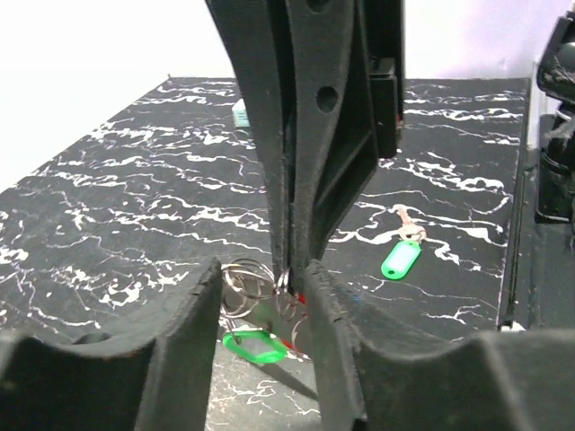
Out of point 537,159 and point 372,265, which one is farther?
point 537,159

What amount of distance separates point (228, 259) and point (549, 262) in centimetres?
28.9

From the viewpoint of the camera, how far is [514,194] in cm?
40.5

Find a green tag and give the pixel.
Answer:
(252, 346)

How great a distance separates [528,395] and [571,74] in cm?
41.0

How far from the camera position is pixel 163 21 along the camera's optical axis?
83.8 centimetres

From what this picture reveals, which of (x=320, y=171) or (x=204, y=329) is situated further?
(x=320, y=171)

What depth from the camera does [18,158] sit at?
62.8cm

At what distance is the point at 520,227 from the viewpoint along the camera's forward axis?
373 millimetres

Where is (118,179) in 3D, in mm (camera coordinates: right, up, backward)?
(-252, 54, -565)

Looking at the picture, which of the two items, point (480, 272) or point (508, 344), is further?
point (480, 272)

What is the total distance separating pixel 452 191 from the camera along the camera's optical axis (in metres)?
0.423

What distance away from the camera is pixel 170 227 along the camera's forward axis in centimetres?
45.6

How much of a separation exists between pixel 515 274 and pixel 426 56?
1.469 feet

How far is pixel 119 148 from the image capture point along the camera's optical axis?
0.644 m

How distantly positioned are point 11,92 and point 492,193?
70.5 cm

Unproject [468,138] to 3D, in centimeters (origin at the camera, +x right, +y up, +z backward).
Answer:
(22.5, 9.6, -49.4)

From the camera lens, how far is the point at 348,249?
383mm
